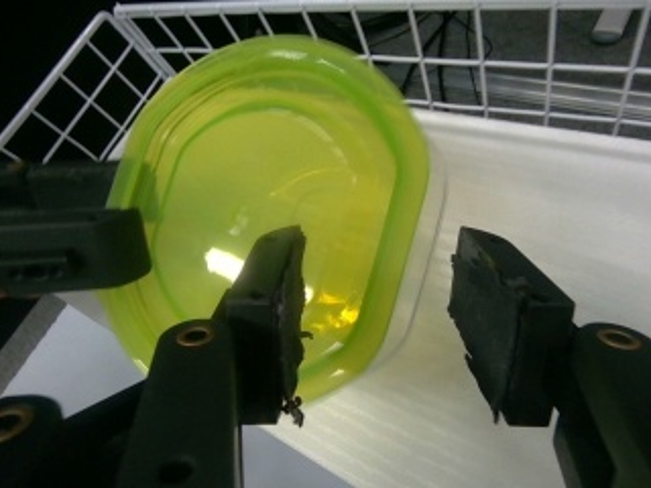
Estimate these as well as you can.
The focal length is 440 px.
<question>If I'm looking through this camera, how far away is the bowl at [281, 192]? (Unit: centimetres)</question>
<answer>14.0 centimetres</answer>
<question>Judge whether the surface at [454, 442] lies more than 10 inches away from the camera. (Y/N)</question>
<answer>N</answer>
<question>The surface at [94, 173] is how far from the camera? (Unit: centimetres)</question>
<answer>16.4 centimetres</answer>
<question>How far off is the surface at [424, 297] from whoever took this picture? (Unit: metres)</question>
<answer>0.164 metres</answer>
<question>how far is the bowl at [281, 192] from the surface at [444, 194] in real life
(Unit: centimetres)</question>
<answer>7.6 centimetres</answer>
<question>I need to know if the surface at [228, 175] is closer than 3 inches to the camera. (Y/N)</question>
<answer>N</answer>
